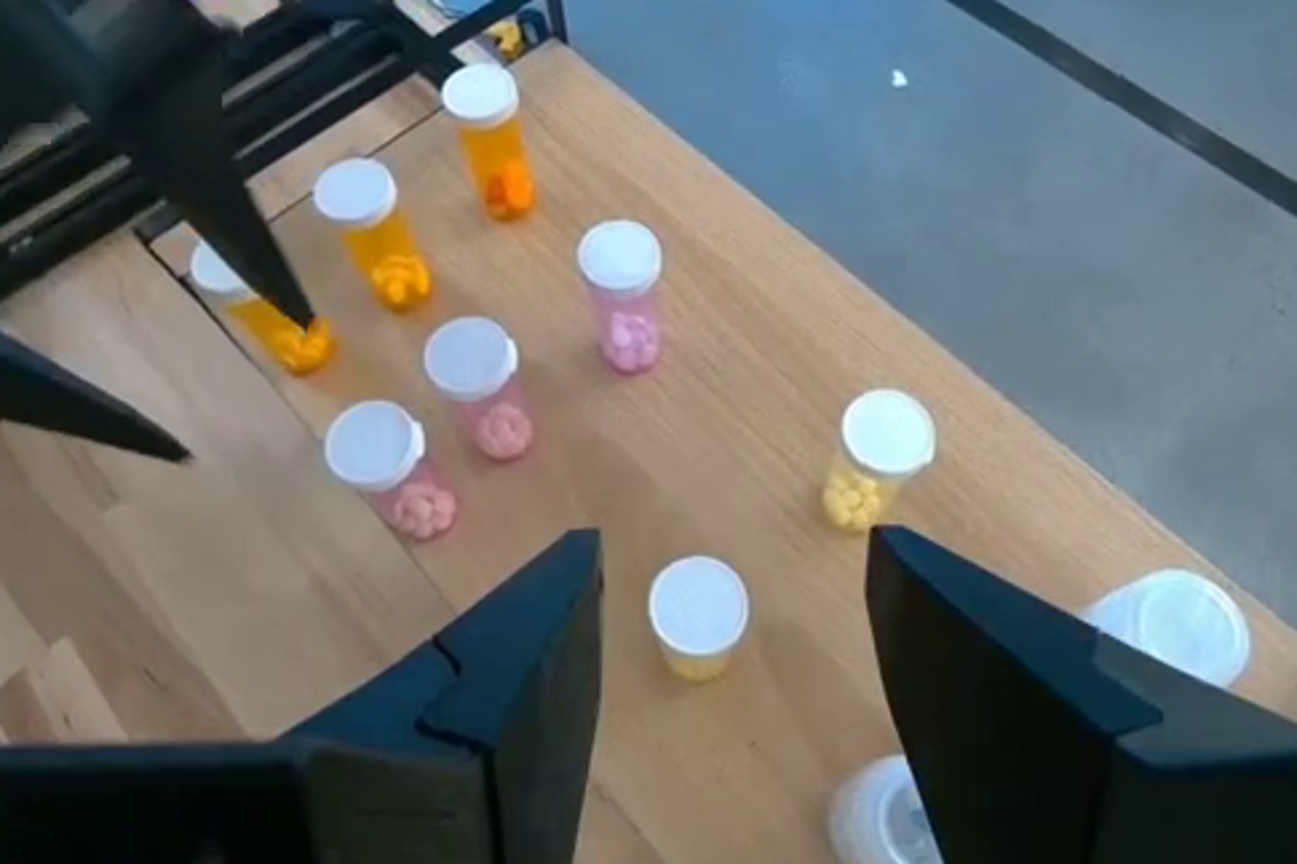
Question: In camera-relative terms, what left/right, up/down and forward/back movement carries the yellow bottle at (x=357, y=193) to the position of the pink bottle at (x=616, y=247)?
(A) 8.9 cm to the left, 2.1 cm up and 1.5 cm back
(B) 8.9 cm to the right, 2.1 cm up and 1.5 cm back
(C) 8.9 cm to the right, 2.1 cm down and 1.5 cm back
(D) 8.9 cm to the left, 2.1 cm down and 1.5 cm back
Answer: C

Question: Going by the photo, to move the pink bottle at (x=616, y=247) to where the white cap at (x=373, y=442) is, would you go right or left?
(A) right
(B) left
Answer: B

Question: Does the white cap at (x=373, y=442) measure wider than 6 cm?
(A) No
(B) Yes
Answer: A

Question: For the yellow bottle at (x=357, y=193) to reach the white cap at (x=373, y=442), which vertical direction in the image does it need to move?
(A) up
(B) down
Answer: B

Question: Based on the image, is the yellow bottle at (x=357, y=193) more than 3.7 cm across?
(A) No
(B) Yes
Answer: A

